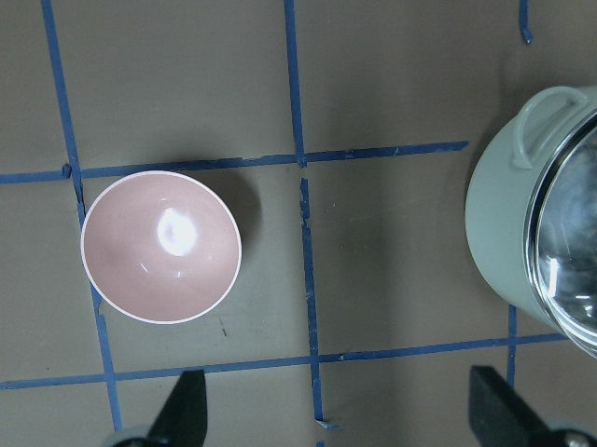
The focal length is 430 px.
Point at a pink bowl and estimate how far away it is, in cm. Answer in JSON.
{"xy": [160, 237], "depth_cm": 46.3}
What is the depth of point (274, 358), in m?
0.505
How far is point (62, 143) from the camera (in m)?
0.447
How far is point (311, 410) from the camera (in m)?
0.520
